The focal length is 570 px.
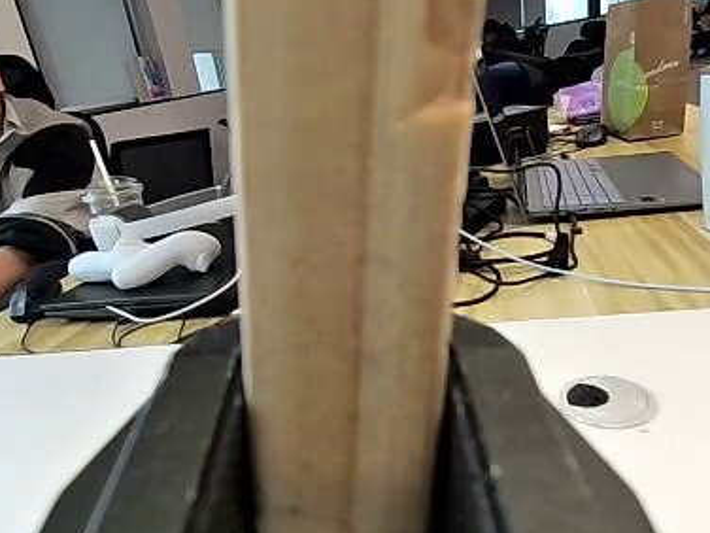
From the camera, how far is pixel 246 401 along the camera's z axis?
0.069m

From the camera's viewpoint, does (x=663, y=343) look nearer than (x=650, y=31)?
Yes

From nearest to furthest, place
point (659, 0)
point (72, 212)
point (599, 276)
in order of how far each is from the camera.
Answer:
point (599, 276) < point (72, 212) < point (659, 0)

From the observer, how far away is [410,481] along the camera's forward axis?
6.8 centimetres

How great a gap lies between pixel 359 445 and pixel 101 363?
504 mm

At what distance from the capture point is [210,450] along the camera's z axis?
6.1 cm

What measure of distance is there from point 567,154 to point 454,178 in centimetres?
105.5

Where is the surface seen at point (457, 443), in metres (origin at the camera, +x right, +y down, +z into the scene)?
(0.012, 0.020, 0.065)

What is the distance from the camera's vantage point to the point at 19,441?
413mm

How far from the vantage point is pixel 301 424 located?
2.61 inches

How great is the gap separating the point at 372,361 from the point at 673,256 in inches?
22.38

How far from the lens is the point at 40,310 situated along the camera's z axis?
2.239ft

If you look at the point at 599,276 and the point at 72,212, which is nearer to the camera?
the point at 599,276

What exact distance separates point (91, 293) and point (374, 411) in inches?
27.40

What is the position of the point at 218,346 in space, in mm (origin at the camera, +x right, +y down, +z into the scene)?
(-18, 11, 76)

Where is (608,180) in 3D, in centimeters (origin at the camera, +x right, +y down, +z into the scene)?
(33.8, -11.4, 77.5)

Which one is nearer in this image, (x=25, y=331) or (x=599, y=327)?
(x=599, y=327)

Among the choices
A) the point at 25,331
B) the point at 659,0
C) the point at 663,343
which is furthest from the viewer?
the point at 659,0

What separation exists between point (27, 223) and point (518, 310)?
76.7cm

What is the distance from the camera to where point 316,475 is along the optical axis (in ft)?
0.224

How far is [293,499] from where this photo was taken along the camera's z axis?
6.9cm

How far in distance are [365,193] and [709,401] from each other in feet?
1.165

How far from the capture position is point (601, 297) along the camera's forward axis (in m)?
0.493
